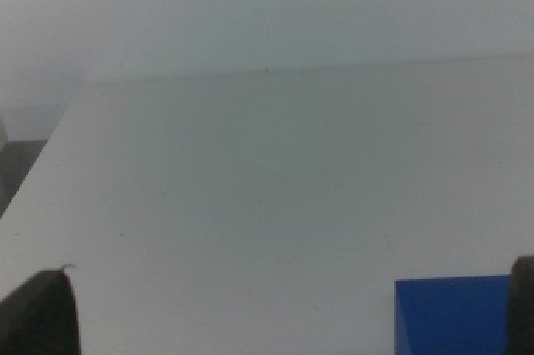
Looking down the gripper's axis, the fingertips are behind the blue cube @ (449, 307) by 14.5 centimetres.
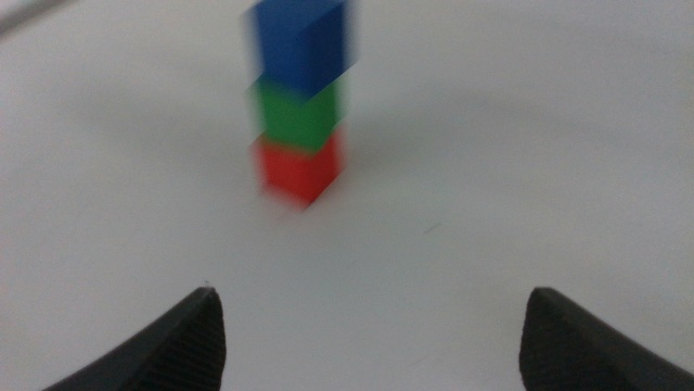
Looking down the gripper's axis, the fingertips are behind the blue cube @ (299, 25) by 22.4 centimetres.
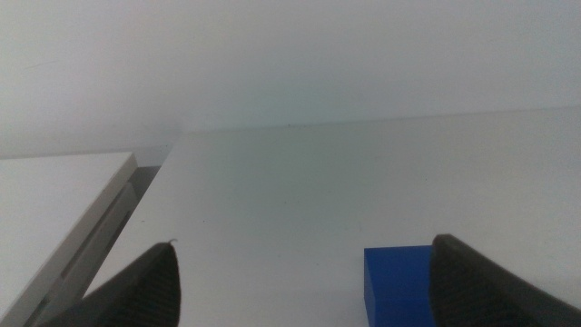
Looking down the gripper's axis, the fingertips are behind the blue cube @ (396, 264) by 14.5 centimetres.
